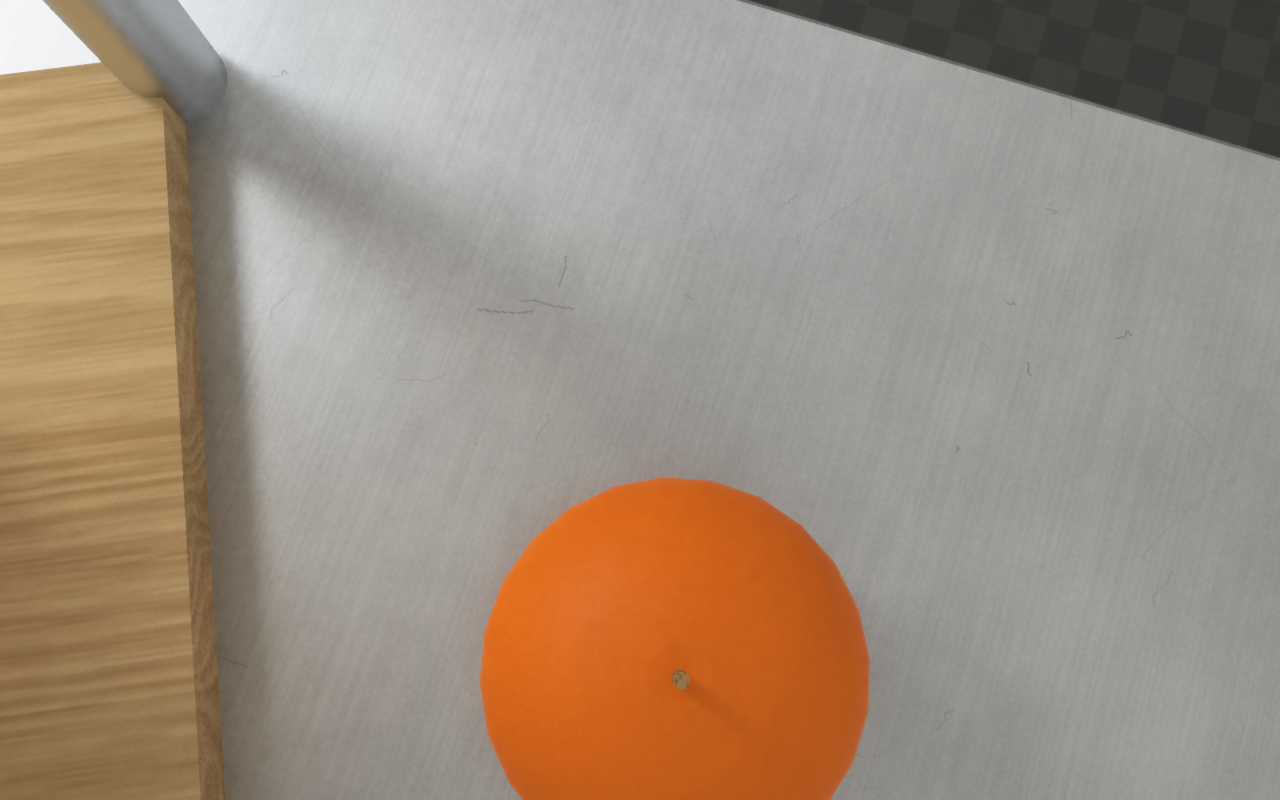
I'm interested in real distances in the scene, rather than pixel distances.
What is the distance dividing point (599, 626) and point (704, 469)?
74 millimetres

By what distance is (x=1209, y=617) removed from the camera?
0.241m

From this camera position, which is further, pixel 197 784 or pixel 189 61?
pixel 189 61

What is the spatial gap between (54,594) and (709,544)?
138mm

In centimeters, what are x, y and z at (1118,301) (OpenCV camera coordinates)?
(10.7, -2.2, 25.4)

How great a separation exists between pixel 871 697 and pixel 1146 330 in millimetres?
102

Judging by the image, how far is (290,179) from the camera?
261 mm

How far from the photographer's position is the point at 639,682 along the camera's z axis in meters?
0.176

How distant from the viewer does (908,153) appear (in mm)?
262

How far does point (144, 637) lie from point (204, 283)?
0.259 feet

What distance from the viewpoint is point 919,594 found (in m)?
0.242

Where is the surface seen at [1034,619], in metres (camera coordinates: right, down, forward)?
(0.083, 0.046, 0.241)

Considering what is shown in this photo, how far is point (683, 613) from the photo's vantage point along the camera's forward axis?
0.179m

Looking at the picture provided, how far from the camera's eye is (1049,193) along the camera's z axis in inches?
10.22

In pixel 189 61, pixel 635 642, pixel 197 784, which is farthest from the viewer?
pixel 189 61

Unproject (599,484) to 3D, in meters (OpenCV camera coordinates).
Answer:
(-0.009, 0.018, 0.247)

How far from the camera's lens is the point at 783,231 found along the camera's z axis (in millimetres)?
258

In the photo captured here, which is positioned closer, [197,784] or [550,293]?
[197,784]

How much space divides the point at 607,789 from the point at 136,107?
0.588ft

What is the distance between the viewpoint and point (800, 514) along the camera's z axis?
245 mm

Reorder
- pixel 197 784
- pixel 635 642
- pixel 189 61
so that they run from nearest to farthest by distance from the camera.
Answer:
1. pixel 635 642
2. pixel 197 784
3. pixel 189 61

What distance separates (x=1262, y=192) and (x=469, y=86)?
183 mm

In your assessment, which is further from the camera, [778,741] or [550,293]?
[550,293]
